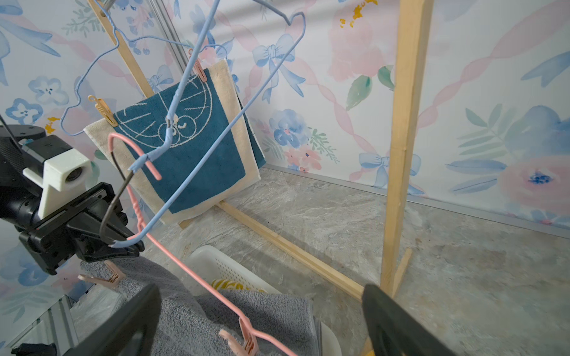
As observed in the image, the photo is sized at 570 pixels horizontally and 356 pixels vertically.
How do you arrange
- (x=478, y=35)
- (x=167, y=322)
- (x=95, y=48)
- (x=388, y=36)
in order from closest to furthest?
(x=167, y=322) < (x=478, y=35) < (x=388, y=36) < (x=95, y=48)

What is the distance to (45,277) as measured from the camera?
55.8cm

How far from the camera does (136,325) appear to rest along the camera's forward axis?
0.067 m

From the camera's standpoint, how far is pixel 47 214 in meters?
0.218

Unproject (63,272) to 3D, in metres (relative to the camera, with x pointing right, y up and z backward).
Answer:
(-0.679, -0.271, -0.589)

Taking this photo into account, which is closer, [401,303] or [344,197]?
[401,303]

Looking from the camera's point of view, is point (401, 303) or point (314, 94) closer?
point (401, 303)

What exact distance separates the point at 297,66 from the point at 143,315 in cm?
59.6

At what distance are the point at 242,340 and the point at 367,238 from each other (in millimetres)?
382

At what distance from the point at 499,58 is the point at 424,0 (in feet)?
1.269

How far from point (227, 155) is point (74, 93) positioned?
0.449m

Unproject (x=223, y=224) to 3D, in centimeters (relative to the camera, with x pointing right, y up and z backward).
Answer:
(-20.0, -14.0, -66.8)

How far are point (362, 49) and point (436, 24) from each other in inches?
4.88

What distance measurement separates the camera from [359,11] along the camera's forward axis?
1.420ft

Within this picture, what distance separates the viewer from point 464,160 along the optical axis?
1.649ft

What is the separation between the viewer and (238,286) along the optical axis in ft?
1.392

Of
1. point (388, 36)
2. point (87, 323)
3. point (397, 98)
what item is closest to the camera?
point (397, 98)

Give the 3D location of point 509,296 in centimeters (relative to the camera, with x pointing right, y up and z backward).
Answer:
(37.9, -18.8, -40.6)

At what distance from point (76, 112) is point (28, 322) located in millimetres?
582

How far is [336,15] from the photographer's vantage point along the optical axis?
1.493 ft

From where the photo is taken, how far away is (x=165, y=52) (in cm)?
71.9

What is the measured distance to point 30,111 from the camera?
46.7 centimetres

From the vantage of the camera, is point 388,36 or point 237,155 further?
point 237,155
